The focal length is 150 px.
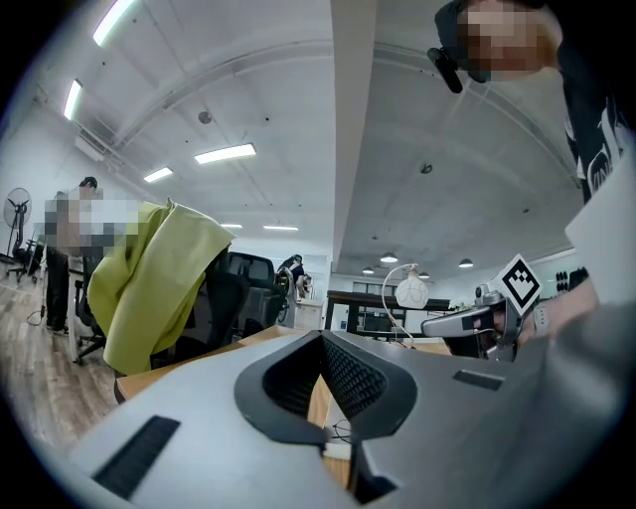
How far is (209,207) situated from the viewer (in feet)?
15.750

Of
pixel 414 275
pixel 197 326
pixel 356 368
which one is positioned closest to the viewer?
pixel 356 368

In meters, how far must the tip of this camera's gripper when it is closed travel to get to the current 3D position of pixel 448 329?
0.198

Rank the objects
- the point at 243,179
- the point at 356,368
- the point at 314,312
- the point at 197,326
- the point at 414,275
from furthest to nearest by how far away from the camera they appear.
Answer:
the point at 243,179 > the point at 314,312 > the point at 414,275 > the point at 197,326 > the point at 356,368

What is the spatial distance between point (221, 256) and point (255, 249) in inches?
232.07

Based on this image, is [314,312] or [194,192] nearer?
[314,312]

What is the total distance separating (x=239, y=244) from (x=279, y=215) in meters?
2.310

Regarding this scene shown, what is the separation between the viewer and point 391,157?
2289 millimetres

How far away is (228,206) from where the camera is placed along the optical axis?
15.762 ft

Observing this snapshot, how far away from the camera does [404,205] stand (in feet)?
10.963

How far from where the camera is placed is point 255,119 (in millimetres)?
2053

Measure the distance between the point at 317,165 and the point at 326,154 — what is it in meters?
0.363

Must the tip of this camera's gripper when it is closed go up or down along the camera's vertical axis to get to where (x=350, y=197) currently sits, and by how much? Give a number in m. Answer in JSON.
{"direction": "up", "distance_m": 0.797}

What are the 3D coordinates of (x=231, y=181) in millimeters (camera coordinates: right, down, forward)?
(-2421, -2065, 3639)

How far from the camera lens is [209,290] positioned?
1.473 ft

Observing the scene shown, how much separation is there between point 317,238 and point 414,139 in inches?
190.41

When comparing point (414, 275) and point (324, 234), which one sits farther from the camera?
point (324, 234)

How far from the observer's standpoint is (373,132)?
76.15 inches

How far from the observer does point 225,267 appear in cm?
49.5

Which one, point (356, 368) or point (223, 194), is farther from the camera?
point (223, 194)

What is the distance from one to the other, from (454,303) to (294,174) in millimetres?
3786

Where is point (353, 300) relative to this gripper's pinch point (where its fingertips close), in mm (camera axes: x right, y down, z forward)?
(210, 225, 763)

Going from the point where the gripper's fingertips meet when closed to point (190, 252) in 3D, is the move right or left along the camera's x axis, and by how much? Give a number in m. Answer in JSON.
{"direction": "left", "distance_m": 0.341}

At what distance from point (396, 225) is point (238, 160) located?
4583 millimetres

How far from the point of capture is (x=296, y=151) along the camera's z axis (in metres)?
2.759

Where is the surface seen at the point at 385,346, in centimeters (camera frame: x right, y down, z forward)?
(3.9, 5.3, 7.5)

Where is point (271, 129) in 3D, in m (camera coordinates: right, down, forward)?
(-0.855, -2.356, 2.279)
